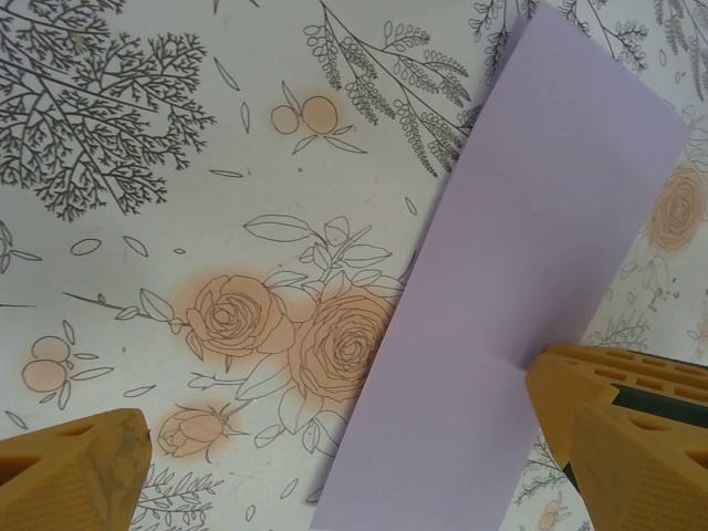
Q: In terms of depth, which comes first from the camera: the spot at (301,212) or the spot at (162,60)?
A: the spot at (162,60)
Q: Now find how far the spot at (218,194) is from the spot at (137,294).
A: 3.7 cm
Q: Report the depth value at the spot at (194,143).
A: 12.1 cm
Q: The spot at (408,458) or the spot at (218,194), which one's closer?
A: the spot at (218,194)
